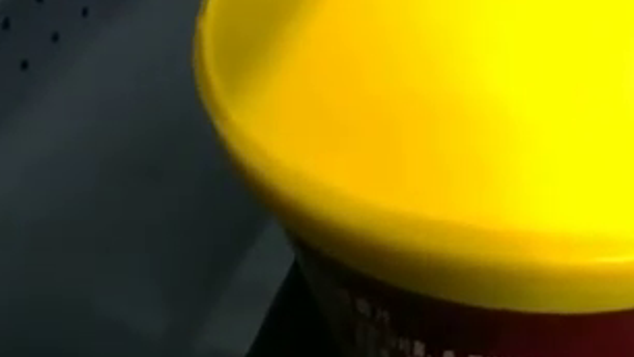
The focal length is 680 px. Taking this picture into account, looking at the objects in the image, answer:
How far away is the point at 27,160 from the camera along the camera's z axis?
35.4 cm

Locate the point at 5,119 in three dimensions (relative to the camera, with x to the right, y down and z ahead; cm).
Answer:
(-15.4, -2.8, 37.5)

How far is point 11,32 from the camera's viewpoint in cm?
37.5

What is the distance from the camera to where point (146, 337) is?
0.282m

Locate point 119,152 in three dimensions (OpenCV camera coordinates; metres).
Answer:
(-0.094, -0.011, 0.355)

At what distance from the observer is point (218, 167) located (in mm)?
344

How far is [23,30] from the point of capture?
0.382m

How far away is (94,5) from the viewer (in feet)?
1.391

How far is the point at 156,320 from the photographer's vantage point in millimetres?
287

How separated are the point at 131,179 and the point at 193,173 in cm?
2.9

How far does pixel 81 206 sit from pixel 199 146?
6.1 cm

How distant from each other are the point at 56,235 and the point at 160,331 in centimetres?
7.2

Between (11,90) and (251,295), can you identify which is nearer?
(251,295)

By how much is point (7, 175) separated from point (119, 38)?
11.0 centimetres

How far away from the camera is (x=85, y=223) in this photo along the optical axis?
32.5 centimetres

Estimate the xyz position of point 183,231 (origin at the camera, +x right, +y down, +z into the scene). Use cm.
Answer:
(-5.8, 2.5, 31.7)

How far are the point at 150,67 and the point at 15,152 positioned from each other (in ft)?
0.274

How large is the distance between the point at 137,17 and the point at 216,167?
137 mm

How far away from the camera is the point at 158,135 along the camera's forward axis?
362 mm
